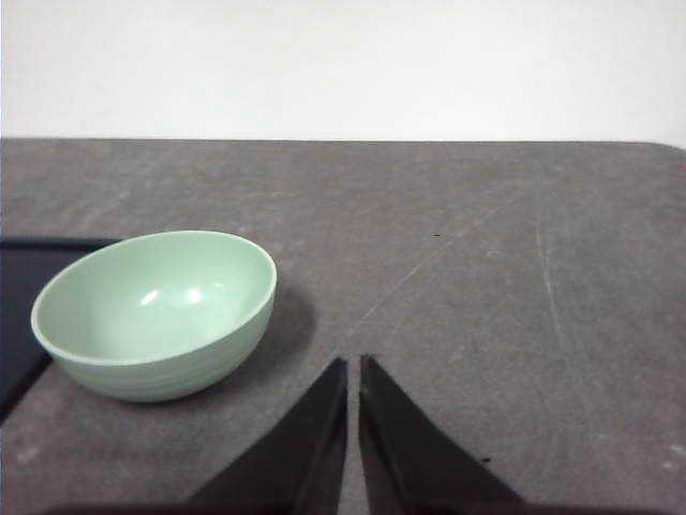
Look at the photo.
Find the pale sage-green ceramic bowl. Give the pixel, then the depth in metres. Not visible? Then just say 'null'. (155, 312), 0.35m
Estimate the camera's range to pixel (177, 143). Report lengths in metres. roughly 0.69m
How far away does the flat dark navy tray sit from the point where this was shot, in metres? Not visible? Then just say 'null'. roughly 0.36m
